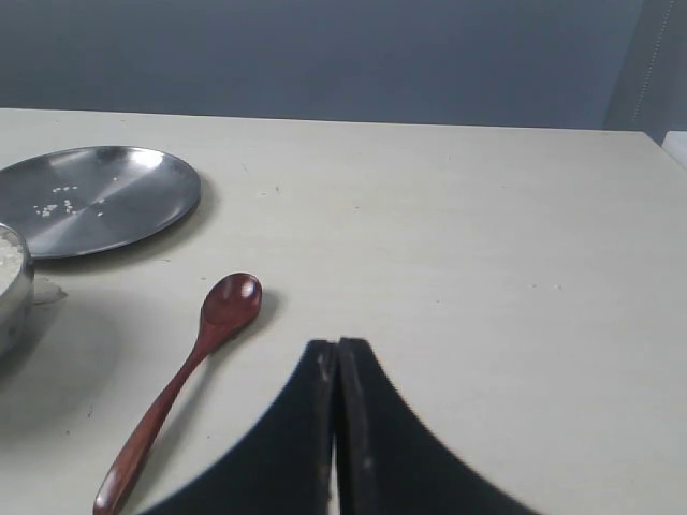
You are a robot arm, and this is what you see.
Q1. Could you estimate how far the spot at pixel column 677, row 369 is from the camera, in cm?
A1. 34.7 centimeters.

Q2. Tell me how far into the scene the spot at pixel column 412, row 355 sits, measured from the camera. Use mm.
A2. 350 millimeters.

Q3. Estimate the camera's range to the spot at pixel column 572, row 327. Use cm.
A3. 37.6 centimeters.

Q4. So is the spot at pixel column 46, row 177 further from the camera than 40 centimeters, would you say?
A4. Yes.

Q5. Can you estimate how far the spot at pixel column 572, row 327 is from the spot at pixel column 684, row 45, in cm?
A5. 75.4 centimeters.

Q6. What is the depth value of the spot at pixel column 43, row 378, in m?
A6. 0.327 meters.

